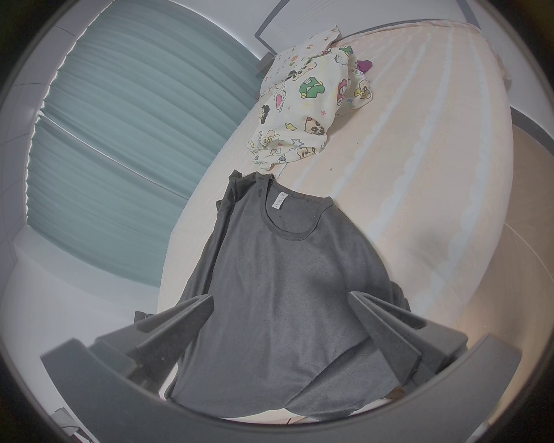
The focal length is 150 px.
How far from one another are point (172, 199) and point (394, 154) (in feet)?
6.154

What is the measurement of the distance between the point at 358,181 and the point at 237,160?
20.50 inches

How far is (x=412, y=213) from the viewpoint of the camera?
11.3cm

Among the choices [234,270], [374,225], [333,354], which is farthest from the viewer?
[234,270]

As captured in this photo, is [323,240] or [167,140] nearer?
[323,240]

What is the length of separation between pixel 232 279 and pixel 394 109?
1.324 ft

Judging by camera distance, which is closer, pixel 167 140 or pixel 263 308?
pixel 263 308

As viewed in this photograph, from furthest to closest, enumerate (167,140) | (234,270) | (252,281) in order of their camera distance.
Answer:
(167,140) → (234,270) → (252,281)

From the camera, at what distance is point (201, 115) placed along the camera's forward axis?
46.70 inches

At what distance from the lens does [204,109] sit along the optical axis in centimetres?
116.3

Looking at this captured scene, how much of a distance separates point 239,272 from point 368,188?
0.779 feet

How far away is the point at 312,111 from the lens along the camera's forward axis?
204mm

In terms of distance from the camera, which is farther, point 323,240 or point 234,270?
point 234,270

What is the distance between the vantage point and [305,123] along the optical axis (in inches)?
8.66

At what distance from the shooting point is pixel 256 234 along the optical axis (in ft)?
0.873

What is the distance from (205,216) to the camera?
22.58 inches

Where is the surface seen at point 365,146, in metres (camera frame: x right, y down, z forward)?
(0.128, -0.108, 0.182)

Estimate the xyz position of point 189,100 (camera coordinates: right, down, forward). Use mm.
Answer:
(-833, -1162, 1054)

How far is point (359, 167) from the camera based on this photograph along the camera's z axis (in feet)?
0.586

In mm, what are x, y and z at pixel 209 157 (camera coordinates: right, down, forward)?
(-710, -678, 1429)

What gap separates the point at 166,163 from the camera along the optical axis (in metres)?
1.251

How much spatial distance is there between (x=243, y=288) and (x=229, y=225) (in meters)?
0.168

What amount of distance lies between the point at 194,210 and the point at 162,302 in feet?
1.843
